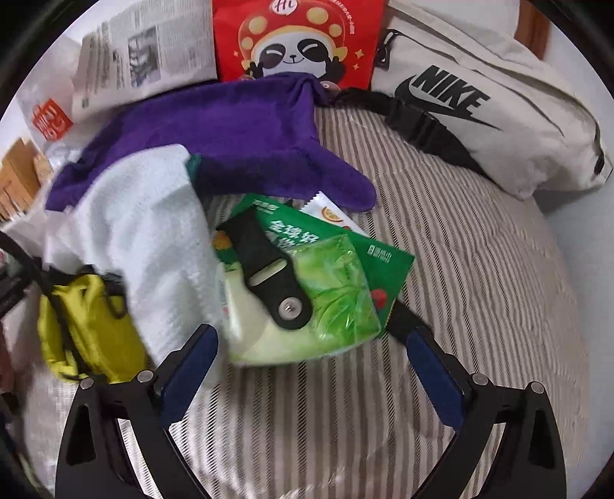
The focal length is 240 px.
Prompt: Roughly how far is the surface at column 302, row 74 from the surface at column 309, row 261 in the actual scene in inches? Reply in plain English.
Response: Around 11.1 inches.

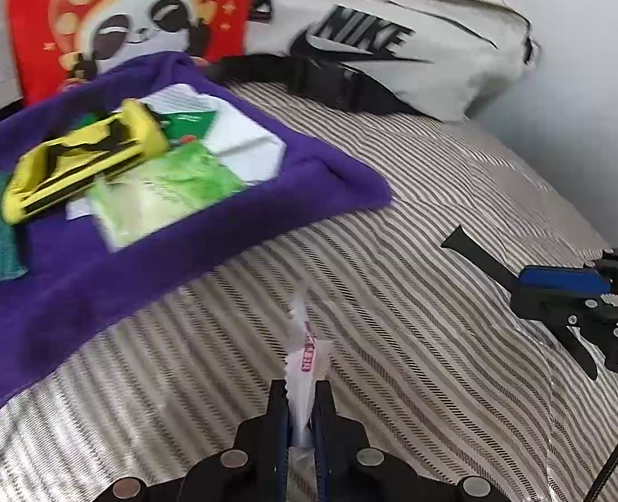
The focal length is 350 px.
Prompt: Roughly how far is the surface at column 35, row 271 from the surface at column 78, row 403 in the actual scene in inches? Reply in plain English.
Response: Around 3.1 inches.

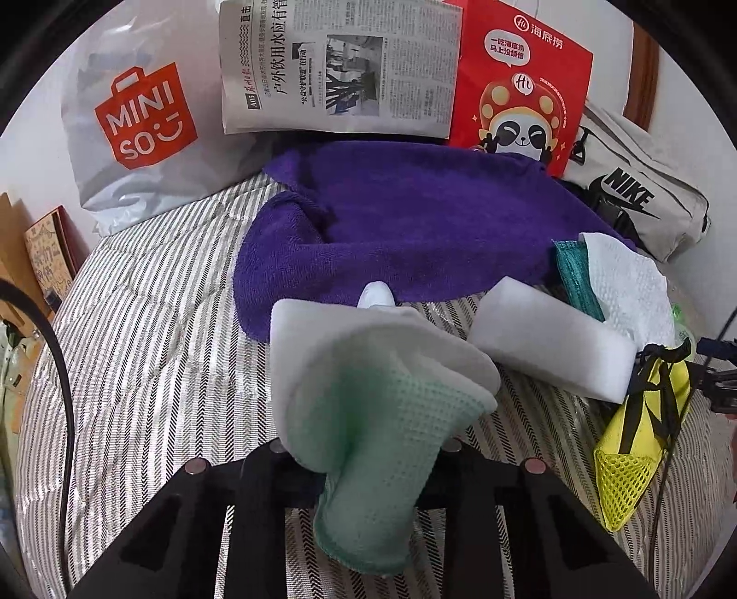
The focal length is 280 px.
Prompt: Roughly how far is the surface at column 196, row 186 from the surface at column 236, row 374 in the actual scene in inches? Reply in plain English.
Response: Around 8.9 inches.

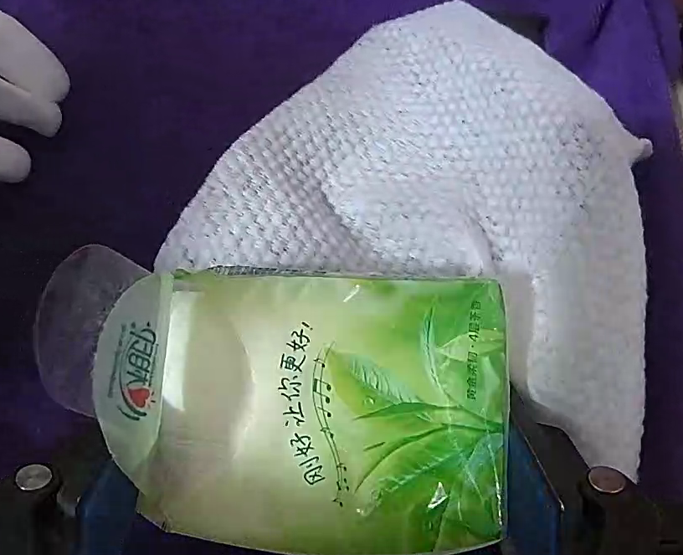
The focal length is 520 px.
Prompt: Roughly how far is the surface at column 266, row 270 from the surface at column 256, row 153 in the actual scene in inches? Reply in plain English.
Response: Around 1.4 inches.

